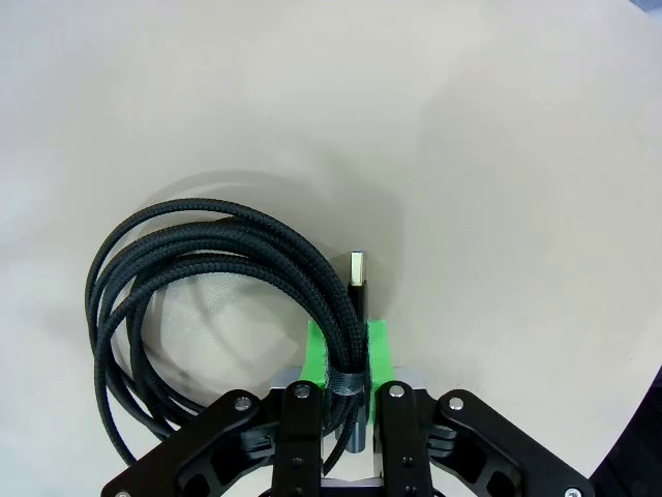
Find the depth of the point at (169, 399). 167 mm.
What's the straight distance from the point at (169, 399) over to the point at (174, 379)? 11 mm.
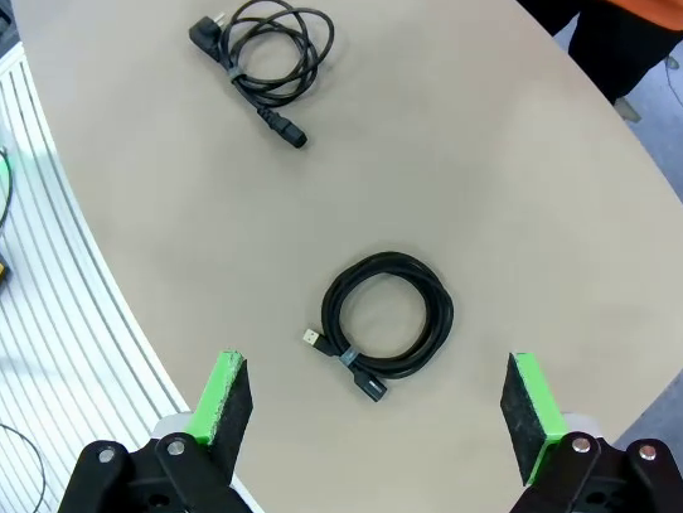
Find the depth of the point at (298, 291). 456 mm.
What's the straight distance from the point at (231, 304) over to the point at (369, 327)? 142 mm.
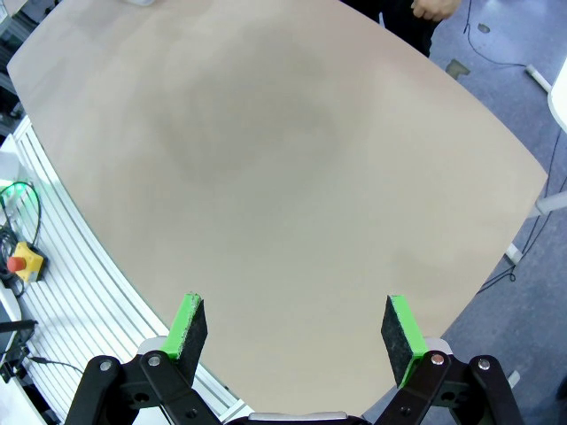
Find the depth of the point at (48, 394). 606 mm.
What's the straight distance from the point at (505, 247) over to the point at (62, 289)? 913 mm.
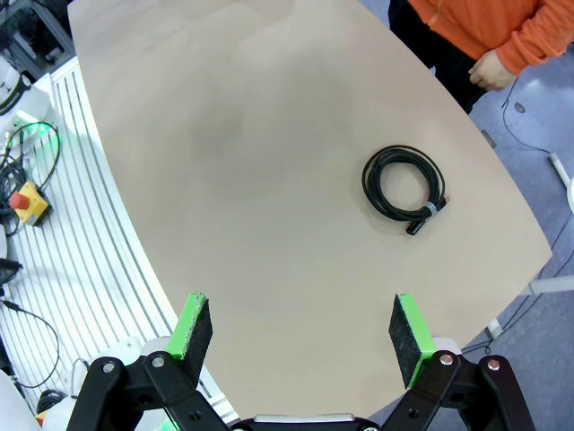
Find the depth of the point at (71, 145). 681 mm.
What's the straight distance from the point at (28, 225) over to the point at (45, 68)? 1541 mm.
